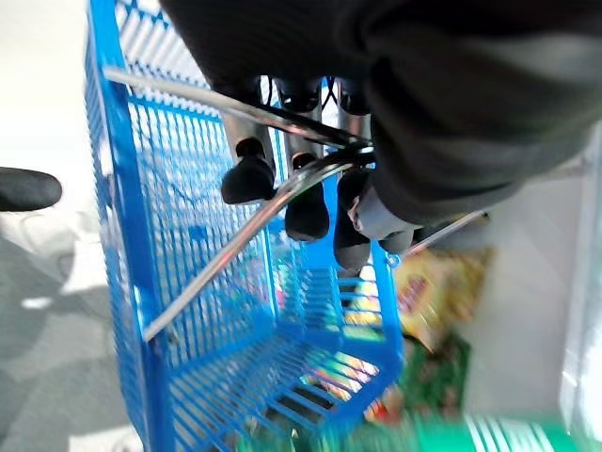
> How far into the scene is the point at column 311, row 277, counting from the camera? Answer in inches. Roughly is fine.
18 inches.
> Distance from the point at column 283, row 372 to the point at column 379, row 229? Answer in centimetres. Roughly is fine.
32 centimetres.
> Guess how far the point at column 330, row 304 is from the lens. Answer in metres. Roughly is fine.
0.44 metres.
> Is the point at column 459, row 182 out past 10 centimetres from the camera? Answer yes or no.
No.
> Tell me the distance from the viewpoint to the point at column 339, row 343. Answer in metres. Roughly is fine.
0.42 metres.
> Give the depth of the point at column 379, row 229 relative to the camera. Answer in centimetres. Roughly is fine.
10 centimetres.
